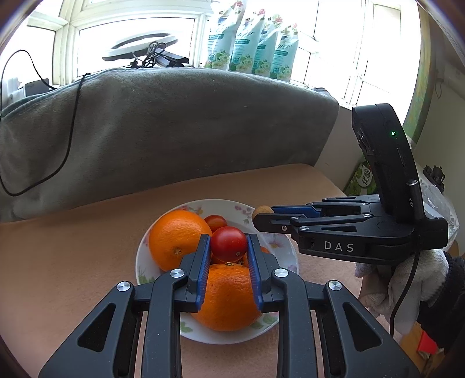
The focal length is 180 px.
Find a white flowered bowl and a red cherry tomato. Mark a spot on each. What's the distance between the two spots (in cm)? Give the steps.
White flowered bowl: at (276, 247), depth: about 20.7 cm
Red cherry tomato: at (228, 243), depth: about 10.6 cm
Gap across the image: about 6.8 cm
Depth gap = 20.7 - 10.6 = 10.1 cm
Distance = sqrt(gap across the image^2 + depth gap^2) = sqrt(6.8^2 + 10.1^2) = 12.2 cm
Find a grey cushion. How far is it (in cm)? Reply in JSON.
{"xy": [174, 122], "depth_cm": 20.7}
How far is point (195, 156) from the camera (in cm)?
26.0
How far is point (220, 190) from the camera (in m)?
0.293
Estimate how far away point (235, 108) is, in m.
0.240
